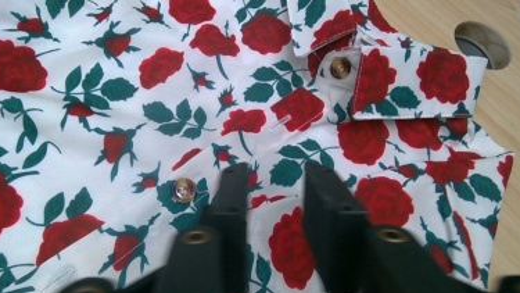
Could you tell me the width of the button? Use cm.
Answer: 1.2 cm
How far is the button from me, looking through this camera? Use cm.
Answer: 16.1 cm
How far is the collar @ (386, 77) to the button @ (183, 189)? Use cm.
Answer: 13.3 cm
